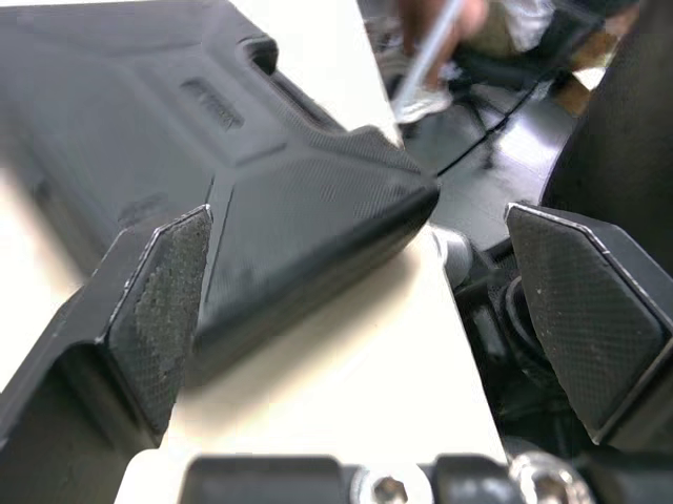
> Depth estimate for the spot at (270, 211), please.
20.1 cm
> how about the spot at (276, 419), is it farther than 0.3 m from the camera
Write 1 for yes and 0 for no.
0
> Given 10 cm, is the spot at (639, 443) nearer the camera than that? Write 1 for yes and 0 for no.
1
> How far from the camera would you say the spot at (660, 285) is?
6.2 cm
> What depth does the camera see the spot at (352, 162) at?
23.9 cm
